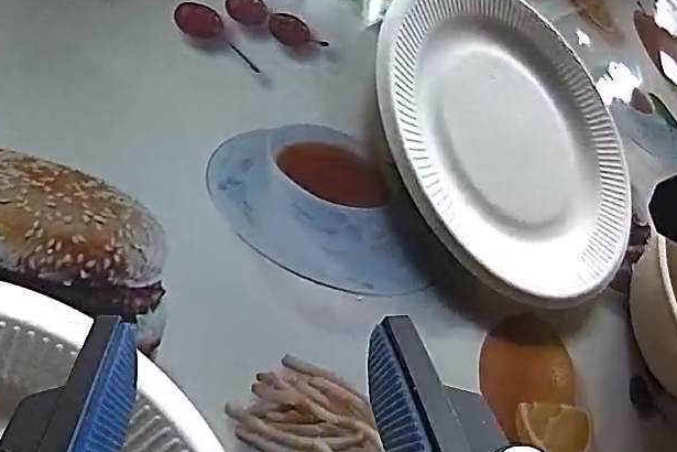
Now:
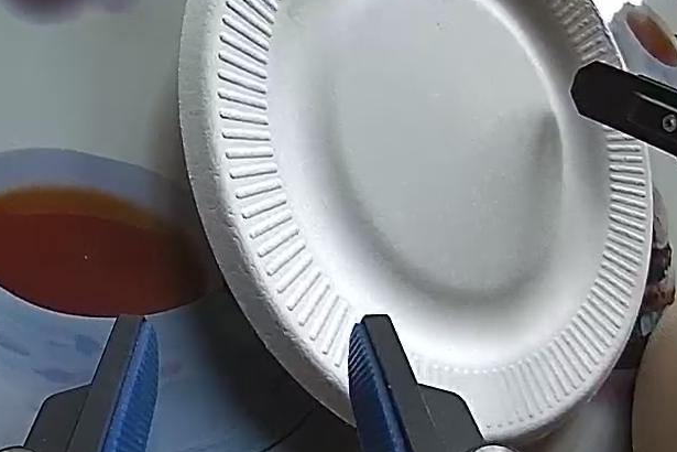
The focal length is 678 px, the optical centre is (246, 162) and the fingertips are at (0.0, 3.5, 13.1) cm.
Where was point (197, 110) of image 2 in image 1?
[389, 109]
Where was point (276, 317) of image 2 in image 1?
[435, 210]
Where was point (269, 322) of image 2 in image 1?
[436, 221]
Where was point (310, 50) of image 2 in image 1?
[430, 84]
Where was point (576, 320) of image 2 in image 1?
[585, 247]
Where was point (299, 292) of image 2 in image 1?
[443, 203]
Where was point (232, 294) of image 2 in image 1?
[415, 205]
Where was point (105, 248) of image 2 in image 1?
[346, 175]
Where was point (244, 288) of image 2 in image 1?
[423, 203]
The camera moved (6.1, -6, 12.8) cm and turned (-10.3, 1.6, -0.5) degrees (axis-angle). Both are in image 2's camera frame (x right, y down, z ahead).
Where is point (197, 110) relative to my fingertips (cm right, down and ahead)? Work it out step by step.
Same point in image 1: (389, 109)
Lens distortion: small
Corrected for the turn = (389, 109) rotated by (10.3, -1.6, 0.5) degrees = (374, -15)
Disparity in x = 374 - 197 = 177 px
Pixels from centre = 374 - 246 = 128 px
Depth = (focal length * move right - pixels from centre * move ahead) / disparity = (678 * 6.1 - 128 * 12.8) / 177 = (4135.8 - 1638.4) / 177 = 2497.4 / 177 = 14.1 cm
Right of the camera = (x - centre x) * depth / focal length = (197 - 246) * 14.1 / 678 = -1.0 cm
Down from the camera = (y - centre y) * depth / focal length = (110 - 162) * 14.1 / 678 = -1.1 cm
From the fingertips = (right, down, depth) - fingertips = (-1.0, -1.1, 14.1) - (0.0, 3.5, 13.1) = (-1.0, -4.6, 1.0) cm
Between the fingers? no
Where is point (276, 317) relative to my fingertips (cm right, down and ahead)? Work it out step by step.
Same point in image 1: (435, 210)
Lens distortion: small
Corrected for the turn = (435, 210) rotated by (10.3, -1.6, 0.5) degrees = (415, 89)
Disparity in y = 89 - 317 = -228 px
Pixels from centre = 89 - 162 = -73 px
Depth = (focal length * move down - pixels from centre * move ahead) / disparity = (678 * (-6) - (-73) * 12.8) / (-228) = (-4068 - (-934.4)) / (-228) = -3133.6 / (-228) = 13.7 cm
Right of the camera = (x - centre x) * depth / focal length = (276 - 246) * 13.7 / 678 = 0.6 cm
Down from the camera = (y - centre y) * depth / focal length = (317 - 162) * 13.7 / 678 = 3.1 cm
From the fingertips = (right, down, depth) - fingertips = (0.6, 3.1, 13.7) - (0.0, 3.5, 13.1) = (0.6, -0.4, 0.6) cm
Between the fingers? maybe
